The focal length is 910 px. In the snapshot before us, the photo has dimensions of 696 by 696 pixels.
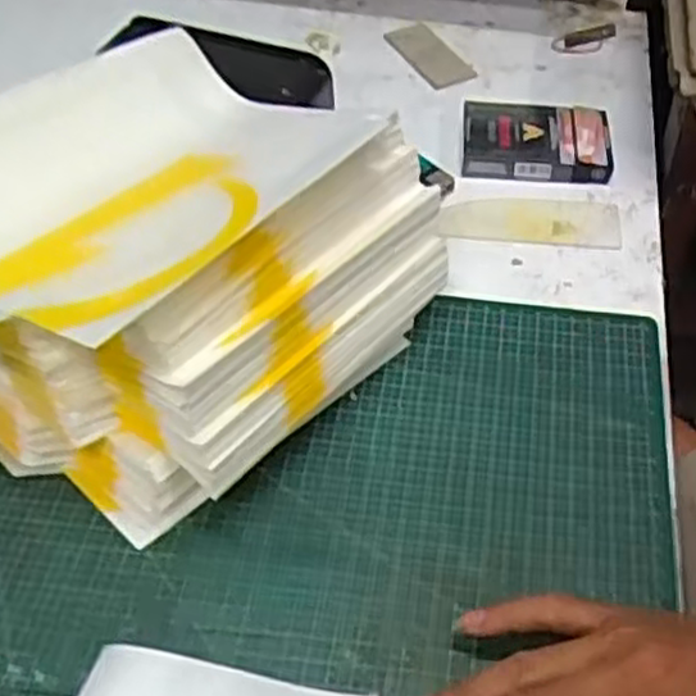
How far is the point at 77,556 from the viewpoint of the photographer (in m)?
0.43

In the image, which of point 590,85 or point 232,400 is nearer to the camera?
point 232,400

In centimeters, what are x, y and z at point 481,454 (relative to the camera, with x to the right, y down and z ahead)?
(6.8, 5.3, 44.8)

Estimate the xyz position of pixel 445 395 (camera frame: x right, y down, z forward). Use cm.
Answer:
(5.3, 2.5, 47.6)

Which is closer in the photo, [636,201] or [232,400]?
[232,400]

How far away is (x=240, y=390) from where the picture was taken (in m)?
0.40

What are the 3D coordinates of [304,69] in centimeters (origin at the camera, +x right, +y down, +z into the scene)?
(-2.4, -17.1, 56.3)

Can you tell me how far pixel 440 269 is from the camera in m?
0.48

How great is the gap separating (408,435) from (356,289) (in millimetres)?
79

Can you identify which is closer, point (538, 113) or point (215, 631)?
point (215, 631)

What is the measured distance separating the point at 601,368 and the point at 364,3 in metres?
0.43

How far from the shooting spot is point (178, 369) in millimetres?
383

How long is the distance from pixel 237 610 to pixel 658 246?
33.4 cm

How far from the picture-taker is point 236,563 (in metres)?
0.42

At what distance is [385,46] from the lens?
0.71m

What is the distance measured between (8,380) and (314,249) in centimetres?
15.1

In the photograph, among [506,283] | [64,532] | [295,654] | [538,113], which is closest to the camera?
[295,654]

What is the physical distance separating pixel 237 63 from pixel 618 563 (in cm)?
36.3

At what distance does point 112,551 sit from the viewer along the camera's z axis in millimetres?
428

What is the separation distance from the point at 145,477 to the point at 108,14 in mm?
496

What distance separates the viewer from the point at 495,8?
0.75 m

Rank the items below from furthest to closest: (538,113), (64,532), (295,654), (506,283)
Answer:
(538,113) > (506,283) > (64,532) > (295,654)

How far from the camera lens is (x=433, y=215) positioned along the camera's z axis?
47.4 centimetres
